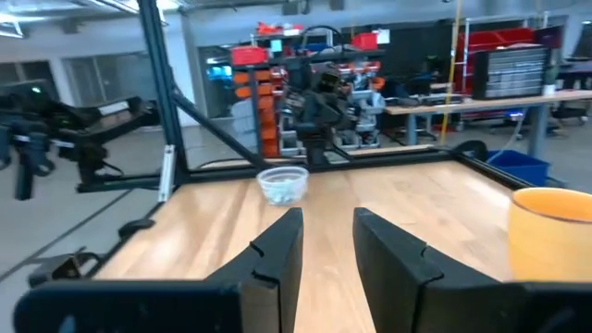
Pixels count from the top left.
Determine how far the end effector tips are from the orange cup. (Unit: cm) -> 28.7 cm
